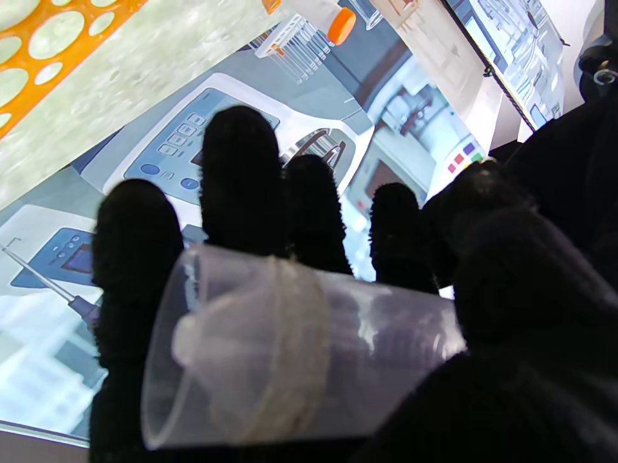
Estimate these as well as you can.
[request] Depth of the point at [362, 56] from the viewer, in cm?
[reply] It's roughly 113.9 cm from the lens.
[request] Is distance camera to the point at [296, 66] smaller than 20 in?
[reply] no
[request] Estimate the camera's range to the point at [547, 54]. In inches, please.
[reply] The camera is 81.6 in from the point at [547, 54].
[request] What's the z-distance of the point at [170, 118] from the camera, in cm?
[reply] The point at [170, 118] sits about 71.0 cm away.
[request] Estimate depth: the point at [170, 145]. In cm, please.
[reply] About 68.9 cm.
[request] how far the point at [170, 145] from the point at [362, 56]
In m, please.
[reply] Straight line: 0.749 m.
